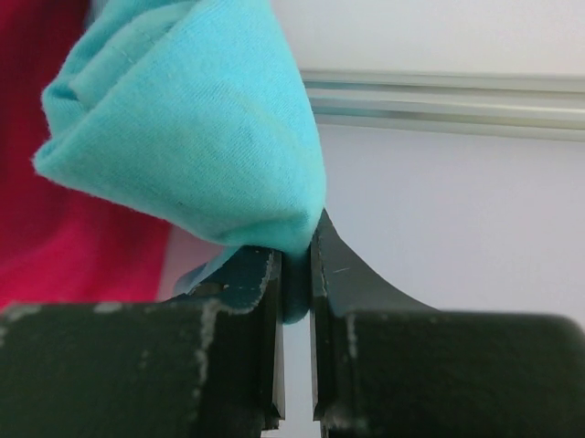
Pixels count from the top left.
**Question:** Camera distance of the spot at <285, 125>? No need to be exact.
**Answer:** Approx. 0.09 metres.

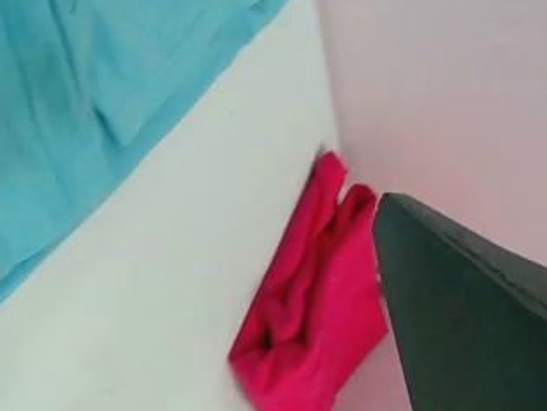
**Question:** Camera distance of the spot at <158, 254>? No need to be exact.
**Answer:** Approx. 0.42 metres.

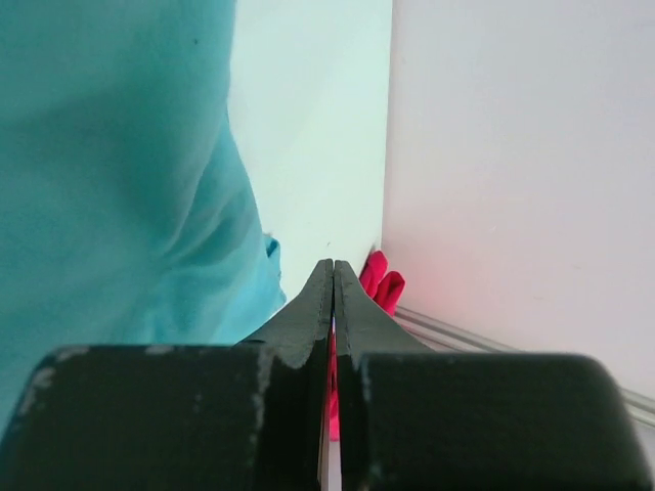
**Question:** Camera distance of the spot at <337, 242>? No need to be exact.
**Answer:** Approx. 0.33 metres.

